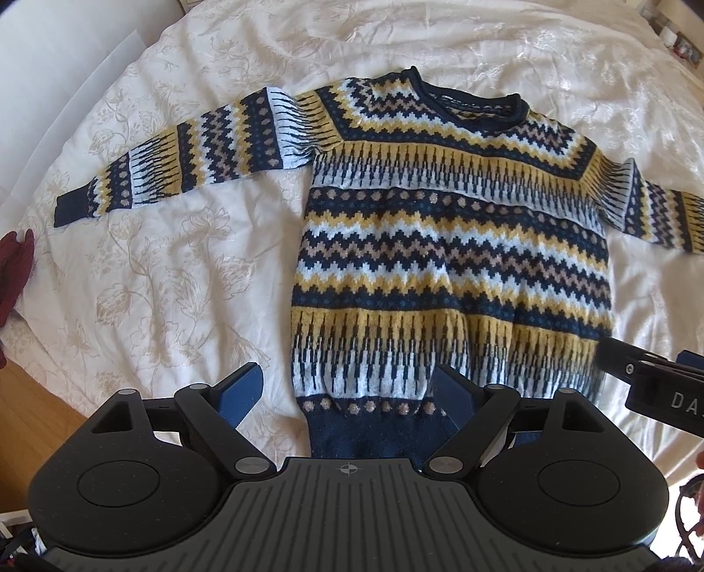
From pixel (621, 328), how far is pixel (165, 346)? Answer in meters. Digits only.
0.539
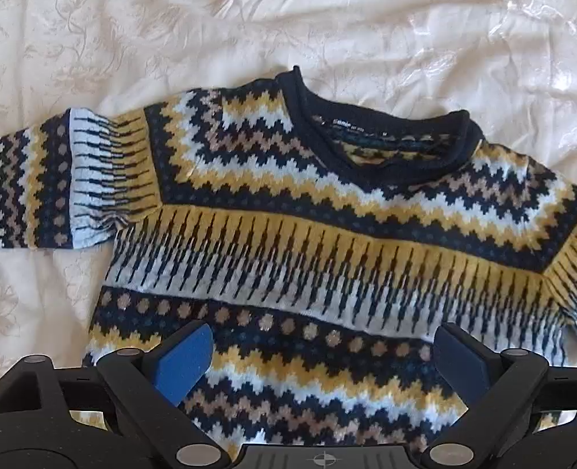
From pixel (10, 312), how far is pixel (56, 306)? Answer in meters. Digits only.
0.055
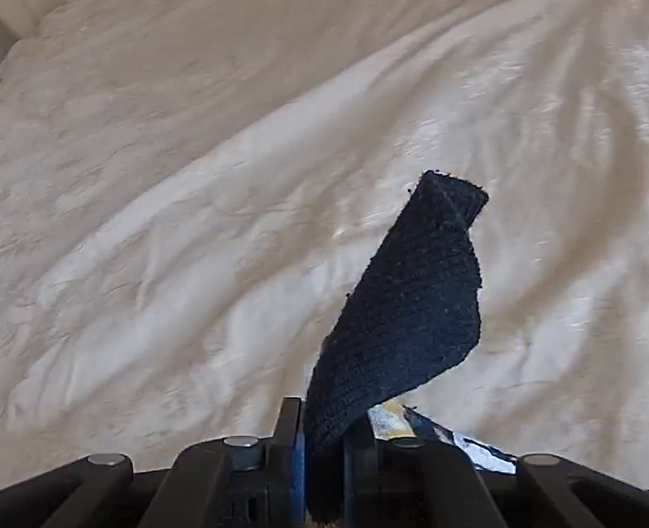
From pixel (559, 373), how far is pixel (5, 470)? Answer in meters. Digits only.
0.446
